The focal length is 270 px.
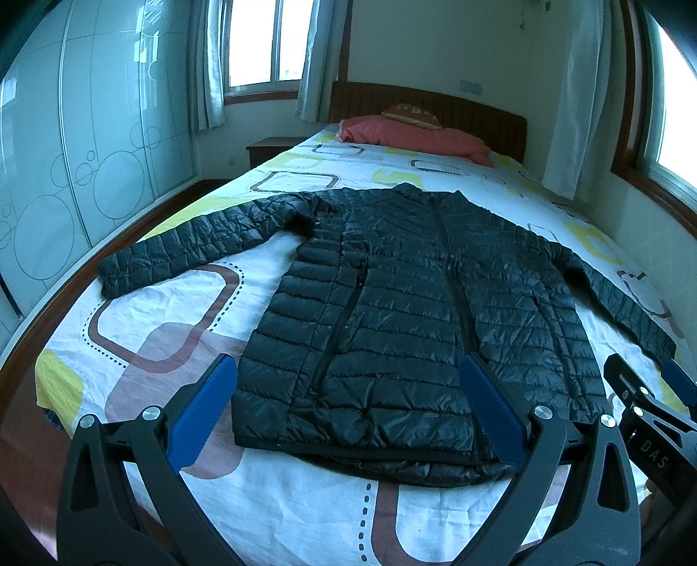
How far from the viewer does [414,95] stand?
1.455 meters

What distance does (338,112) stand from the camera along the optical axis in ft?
5.261

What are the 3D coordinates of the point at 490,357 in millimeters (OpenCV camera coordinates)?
(163, 86, 268)

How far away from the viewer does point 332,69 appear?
4.661 ft

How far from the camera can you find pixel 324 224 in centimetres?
45.5

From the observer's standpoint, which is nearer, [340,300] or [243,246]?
[340,300]

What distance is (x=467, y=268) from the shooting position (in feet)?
1.335

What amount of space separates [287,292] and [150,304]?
0.716ft

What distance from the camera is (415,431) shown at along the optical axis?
0.186 m

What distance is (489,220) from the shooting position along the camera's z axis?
563mm

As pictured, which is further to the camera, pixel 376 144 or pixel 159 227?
pixel 376 144

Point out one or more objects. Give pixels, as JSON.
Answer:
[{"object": "bed", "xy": [304, 513]}]

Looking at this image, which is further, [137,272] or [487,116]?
[487,116]

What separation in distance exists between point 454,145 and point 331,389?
55.88 inches

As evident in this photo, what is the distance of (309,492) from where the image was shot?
165 millimetres

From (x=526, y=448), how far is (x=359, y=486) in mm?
173

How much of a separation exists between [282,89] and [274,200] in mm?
1790

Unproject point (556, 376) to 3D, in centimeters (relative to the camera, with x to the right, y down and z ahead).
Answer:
(25.3, 11.5, 23.9)
